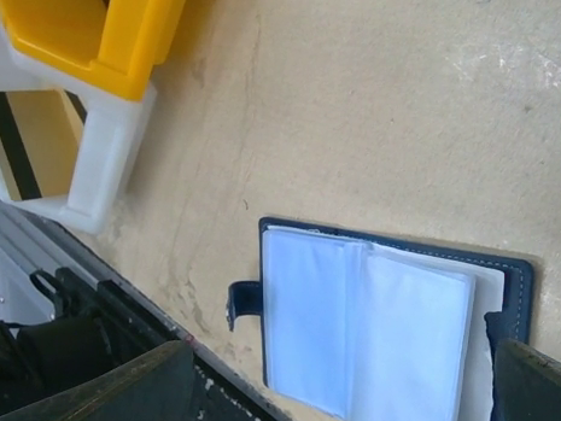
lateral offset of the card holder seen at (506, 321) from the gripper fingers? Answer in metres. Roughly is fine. Best guess: 0.06 meters to the right.
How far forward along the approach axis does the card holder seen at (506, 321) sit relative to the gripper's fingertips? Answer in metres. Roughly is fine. Estimated 0.04 meters.
